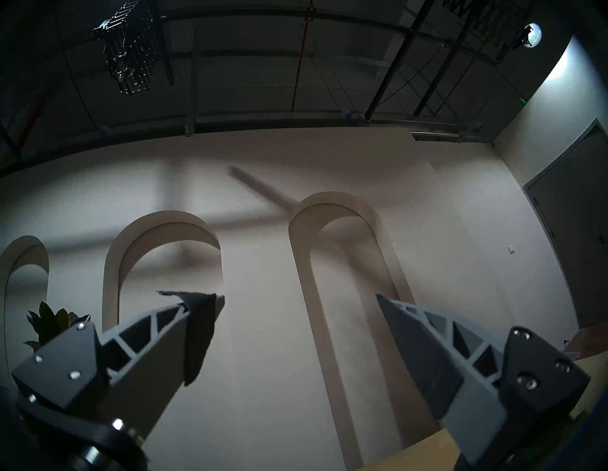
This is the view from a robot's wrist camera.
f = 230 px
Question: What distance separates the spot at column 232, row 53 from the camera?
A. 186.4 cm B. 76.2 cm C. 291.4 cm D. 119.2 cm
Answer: C

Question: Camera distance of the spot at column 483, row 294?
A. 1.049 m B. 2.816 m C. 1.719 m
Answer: C

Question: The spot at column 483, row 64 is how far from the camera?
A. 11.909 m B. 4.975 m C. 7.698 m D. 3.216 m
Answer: D

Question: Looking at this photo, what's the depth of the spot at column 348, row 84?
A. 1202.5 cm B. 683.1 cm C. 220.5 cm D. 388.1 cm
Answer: D

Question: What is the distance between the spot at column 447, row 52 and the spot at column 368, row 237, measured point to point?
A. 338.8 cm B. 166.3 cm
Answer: A

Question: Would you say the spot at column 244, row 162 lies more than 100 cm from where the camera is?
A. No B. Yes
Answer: B

